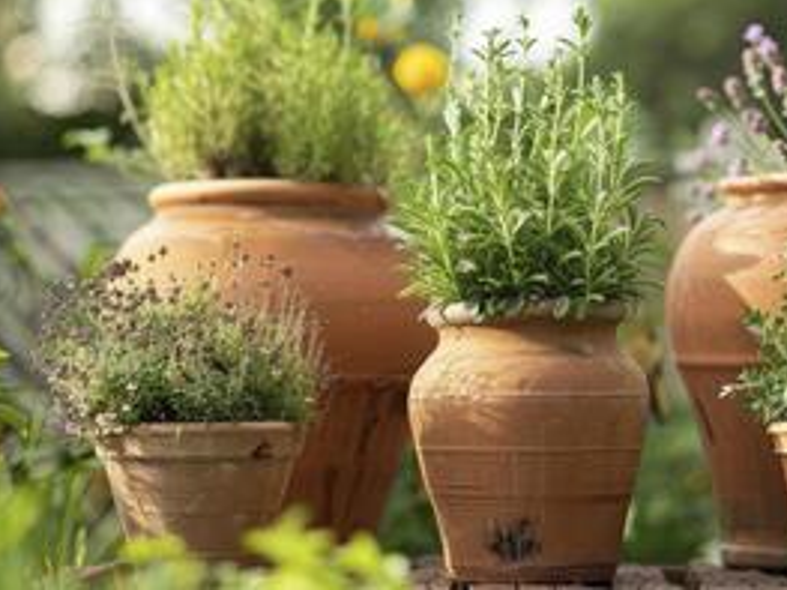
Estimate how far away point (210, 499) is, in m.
3.506
